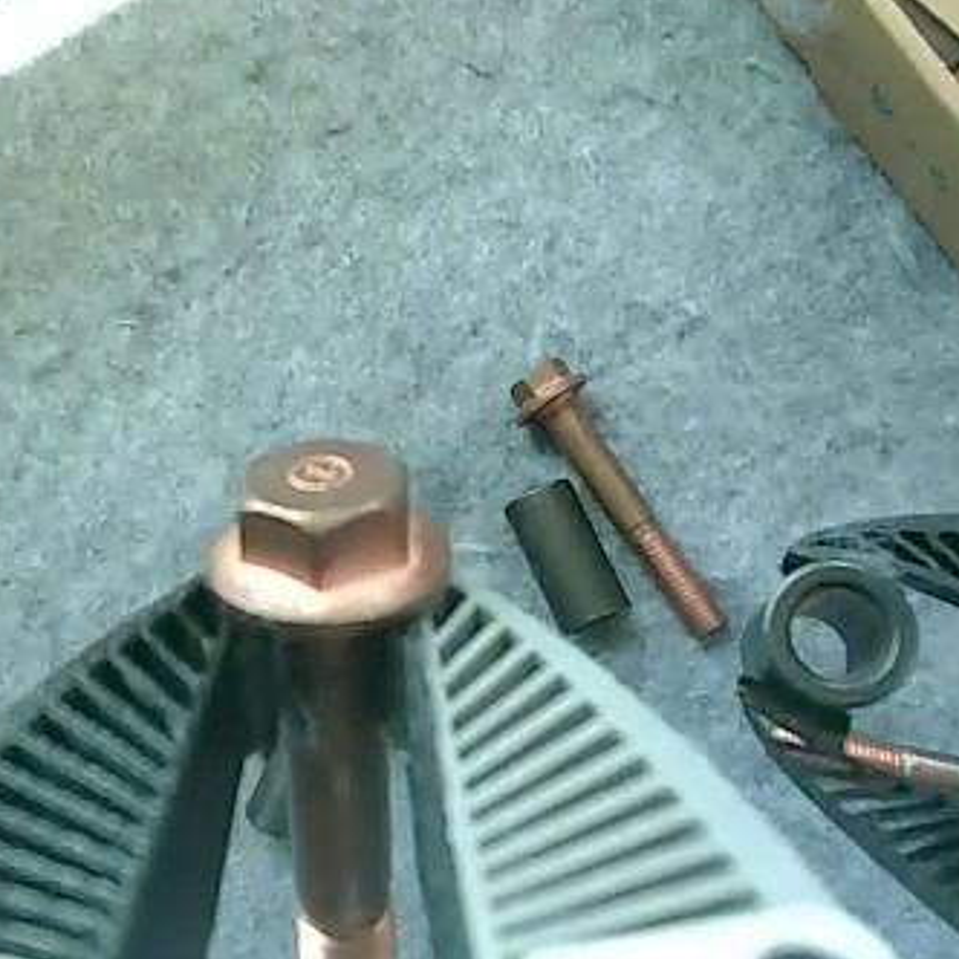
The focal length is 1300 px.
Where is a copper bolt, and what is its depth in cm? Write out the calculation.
Position in the image: (547, 397)
Edges: (533, 376), (724, 615)
Apparent span = sqrt((724 - 533)^2 + (615 - 376)^2) = 306 px
Physical span ≈ 7.2 cm
Depth = focal length * physical span / apparent span = 1300 * 7.2 / 306 = 30.6 cm
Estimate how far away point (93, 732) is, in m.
0.103
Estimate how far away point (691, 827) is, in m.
0.089
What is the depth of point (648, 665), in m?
0.312
